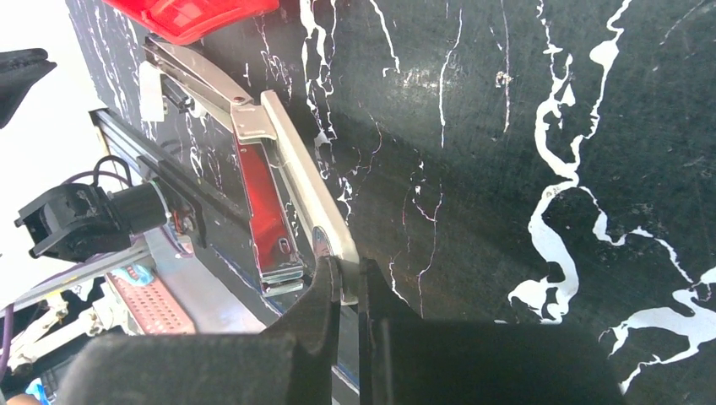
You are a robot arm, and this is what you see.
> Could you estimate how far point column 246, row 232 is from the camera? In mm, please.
373
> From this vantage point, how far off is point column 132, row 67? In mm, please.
429
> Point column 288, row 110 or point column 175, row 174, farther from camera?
point column 175, row 174
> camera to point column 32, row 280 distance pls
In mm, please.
421
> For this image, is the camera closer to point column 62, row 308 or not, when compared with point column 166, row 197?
nope
